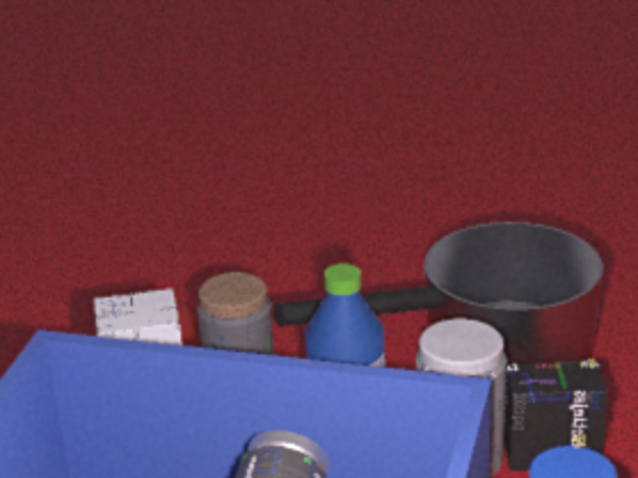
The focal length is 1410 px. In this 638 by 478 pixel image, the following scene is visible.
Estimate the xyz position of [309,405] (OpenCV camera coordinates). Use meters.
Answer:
(-0.008, 0.134, 1.129)

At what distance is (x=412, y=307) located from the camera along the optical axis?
1343 mm

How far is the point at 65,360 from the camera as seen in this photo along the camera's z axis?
1170mm

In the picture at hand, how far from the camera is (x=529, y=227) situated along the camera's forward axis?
1460 mm

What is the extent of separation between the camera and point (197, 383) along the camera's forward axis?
114.6 centimetres

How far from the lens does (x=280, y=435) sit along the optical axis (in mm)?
1084

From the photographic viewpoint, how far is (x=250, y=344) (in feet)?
4.39

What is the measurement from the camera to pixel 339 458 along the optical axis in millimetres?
1148

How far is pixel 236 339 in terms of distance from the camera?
133.1 cm

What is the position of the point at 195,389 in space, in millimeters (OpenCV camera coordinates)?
(-101, 124, 1150)

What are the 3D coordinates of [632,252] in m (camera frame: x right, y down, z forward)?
(0.345, 0.017, 1.591)

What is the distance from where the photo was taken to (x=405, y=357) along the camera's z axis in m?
1.43
